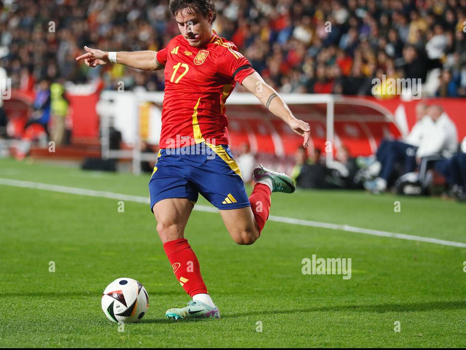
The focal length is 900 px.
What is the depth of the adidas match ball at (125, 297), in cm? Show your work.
Edge pixels: (100, 300), (149, 300)
Physical span ≈ 30.8 cm
Span in the image = 149 − 100 = 49 px
Distance = focal length × physical span / span in the image = 900 × 30.8 / 49 = 565.7 cm
